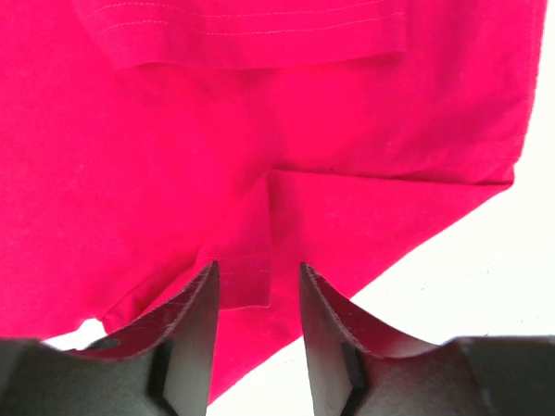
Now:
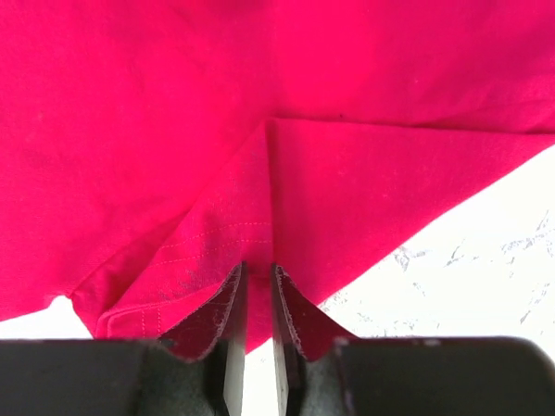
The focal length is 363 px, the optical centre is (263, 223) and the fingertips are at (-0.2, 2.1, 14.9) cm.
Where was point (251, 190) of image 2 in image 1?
[254, 229]
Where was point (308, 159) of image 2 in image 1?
[304, 204]
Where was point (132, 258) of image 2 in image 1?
[155, 286]
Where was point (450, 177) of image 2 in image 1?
[419, 218]
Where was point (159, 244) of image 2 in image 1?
[177, 274]
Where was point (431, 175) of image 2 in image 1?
[404, 217]
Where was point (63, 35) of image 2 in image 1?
[104, 102]
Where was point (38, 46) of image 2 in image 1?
[82, 111]
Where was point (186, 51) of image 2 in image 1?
[206, 115]
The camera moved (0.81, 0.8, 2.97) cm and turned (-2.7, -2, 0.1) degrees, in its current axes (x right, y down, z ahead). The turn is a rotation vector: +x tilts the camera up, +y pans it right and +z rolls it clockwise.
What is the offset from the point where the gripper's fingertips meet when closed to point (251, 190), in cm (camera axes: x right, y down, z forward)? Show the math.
Same point in image 1: (254, 229)
Lens distortion: small
With the camera's turn undone = (254, 229) rotated by (2.7, 2, -0.1) degrees = (267, 212)
Parallax in y = 212 - 190 = 22 px
Pixels from centre = 212 - 223 = -11 px
Depth = (focal length × move down - pixels from centre × move ahead) / parallax = (363 × 0.8 - (-11) × 2.97) / 22 = (290.4 - (-32.67)) / 22 = 323.07 / 22 = 14.7 cm
Right of the camera = (x - centre x) × depth / focal length = (251 - 263) × 14.7 / 363 = -0.5 cm
Down from the camera = (y - centre y) × depth / focal length = (190 - 223) × 14.7 / 363 = -1.3 cm
Offset = (right, down, depth) - fingertips = (-0.5, -1.3, 14.7) - (-0.2, 2.1, 14.9) = (-0.3, -3.4, -0.2) cm
Would closing now pinch that exact spot? no
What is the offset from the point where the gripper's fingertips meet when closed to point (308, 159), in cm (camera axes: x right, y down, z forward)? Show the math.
Same point in image 1: (304, 204)
Lens distortion: small
With the camera's turn undone = (304, 204) rotated by (2.7, 2, -0.1) degrees = (317, 187)
Parallax in y = 187 - 159 = 28 px
Pixels from centre = 187 - 223 = -36 px
Depth = (focal length × move down - pixels from centre × move ahead) / parallax = (363 × 0.8 - (-36) × 2.97) / 28 = (290.4 - (-106.92)) / 28 = 397.32 / 28 = 14.2 cm
Right of the camera = (x - centre x) × depth / focal length = (308 - 263) × 14.2 / 363 = 1.8 cm
Down from the camera = (y - centre y) × depth / focal length = (159 - 223) × 14.2 / 363 = -2.5 cm
Offset = (right, down, depth) - fingertips = (1.8, -2.5, 14.2) - (-0.2, 2.1, 14.9) = (2.0, -4.6, -0.7) cm
Would closing now pinch that exact spot? no
